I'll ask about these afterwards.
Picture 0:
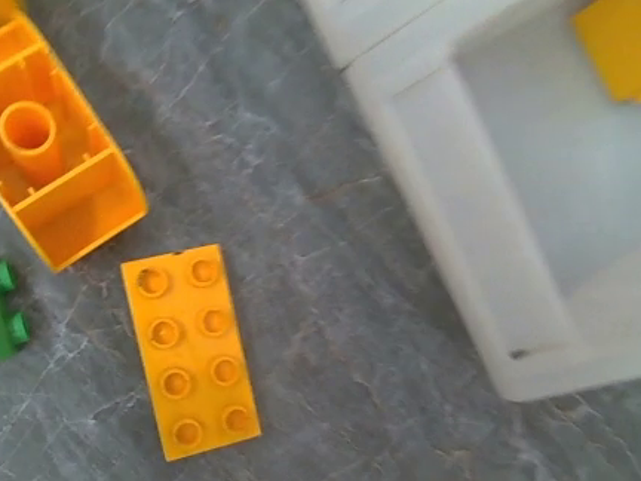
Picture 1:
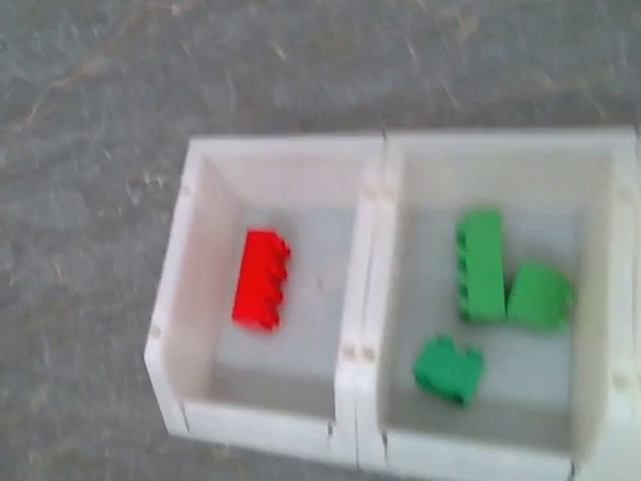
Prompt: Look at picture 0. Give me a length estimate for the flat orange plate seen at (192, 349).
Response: around 63 millimeters

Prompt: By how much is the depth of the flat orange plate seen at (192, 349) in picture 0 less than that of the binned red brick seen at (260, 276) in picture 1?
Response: 189 millimeters

